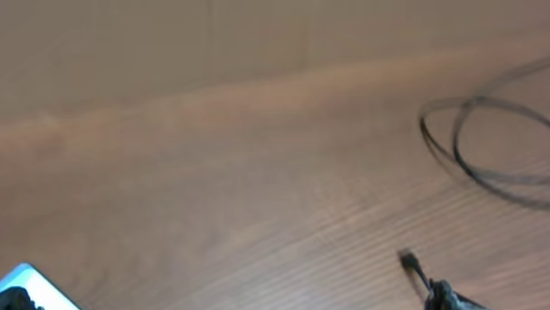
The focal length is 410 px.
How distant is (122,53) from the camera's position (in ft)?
1.71

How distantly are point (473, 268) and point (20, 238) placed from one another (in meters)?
0.47

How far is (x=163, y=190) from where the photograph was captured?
0.47 metres

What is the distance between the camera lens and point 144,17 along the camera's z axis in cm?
50.1

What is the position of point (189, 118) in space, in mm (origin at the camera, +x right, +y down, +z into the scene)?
(-118, -50, 553)

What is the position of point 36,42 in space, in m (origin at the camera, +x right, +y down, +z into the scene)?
(-0.287, -0.136, 0.468)

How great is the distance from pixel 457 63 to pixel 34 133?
2.115 feet

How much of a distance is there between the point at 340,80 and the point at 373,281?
32.6 cm

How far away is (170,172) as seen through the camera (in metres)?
0.49

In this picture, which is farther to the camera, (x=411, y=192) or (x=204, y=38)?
(x=204, y=38)

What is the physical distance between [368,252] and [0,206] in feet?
1.33

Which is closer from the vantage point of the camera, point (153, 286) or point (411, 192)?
point (153, 286)

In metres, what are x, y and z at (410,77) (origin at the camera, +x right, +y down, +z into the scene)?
(0.207, -0.119, 0.660)

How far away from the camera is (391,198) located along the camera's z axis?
0.49 m

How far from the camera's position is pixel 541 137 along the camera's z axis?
59.2 centimetres

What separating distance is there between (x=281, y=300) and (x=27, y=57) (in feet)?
1.35

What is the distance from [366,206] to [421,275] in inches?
3.67

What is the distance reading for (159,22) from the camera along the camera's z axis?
0.51m

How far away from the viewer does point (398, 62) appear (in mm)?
684

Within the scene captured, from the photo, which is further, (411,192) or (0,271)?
(411,192)

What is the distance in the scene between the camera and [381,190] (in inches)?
19.67

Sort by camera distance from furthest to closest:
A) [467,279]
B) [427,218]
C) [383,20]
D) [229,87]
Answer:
1. [383,20]
2. [229,87]
3. [427,218]
4. [467,279]

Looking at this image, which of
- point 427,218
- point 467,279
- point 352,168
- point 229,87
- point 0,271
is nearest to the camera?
point 0,271
